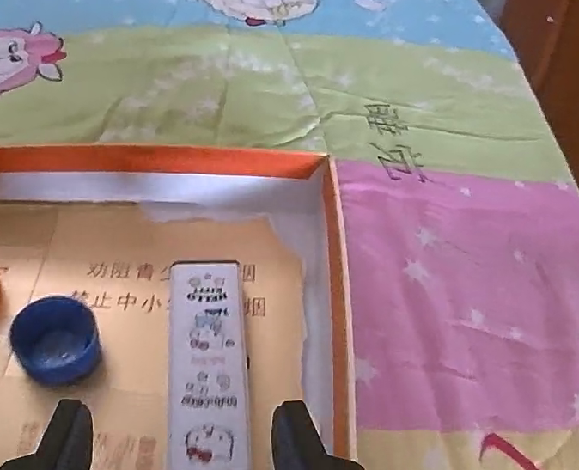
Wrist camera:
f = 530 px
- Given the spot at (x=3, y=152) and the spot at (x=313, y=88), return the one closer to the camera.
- The spot at (x=3, y=152) is closest.
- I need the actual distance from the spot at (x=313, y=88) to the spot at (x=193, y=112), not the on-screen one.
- ~0.071 meters
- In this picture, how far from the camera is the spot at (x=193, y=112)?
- Its depth is about 0.263 meters.
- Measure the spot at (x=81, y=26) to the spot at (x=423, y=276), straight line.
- Close to 0.276 meters.
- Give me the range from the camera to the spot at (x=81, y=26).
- Maybe 0.325 meters.
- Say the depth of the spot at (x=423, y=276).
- The spot at (x=423, y=276) sits about 0.212 meters away.
